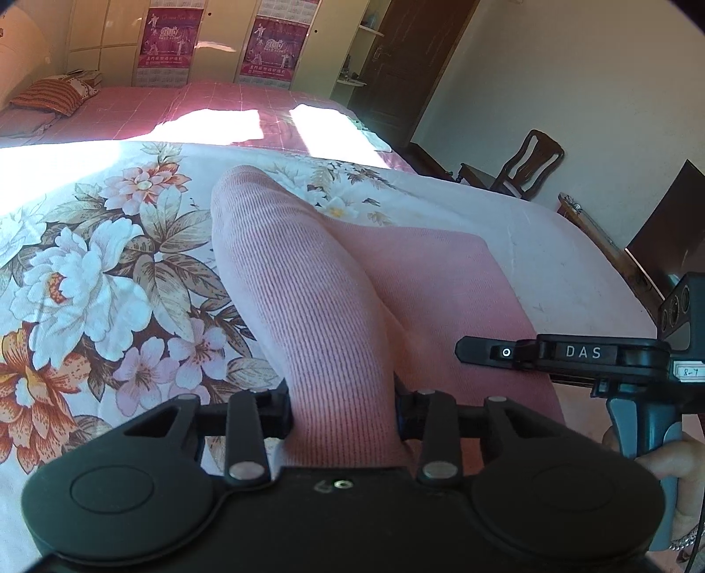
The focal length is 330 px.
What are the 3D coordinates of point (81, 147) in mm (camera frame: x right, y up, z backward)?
(-328, 187, -275)

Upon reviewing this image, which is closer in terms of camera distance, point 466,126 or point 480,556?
point 480,556

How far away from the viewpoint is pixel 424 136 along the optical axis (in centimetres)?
309.9

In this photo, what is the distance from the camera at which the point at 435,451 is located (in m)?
0.07

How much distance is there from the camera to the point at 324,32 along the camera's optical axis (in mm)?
1739

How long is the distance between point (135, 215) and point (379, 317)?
9.34 inches

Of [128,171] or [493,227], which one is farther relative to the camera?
[493,227]

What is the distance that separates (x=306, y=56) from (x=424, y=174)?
149.1cm

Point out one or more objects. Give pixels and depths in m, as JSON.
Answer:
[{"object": "pink knit garment", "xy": [308, 282], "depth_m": 0.140}, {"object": "floral bedspread", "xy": [87, 265], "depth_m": 0.194}]

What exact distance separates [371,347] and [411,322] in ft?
0.28

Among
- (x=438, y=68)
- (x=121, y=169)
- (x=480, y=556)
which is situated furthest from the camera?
(x=438, y=68)

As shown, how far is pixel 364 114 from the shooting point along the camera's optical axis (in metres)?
2.75

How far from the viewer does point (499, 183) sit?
225.7cm

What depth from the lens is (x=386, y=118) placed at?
9.383ft

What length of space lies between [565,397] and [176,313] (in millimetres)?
353

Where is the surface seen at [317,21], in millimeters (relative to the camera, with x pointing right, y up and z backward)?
(-187, 1906, -1651)

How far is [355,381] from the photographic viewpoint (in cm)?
11.7

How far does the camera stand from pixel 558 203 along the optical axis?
187.1 cm
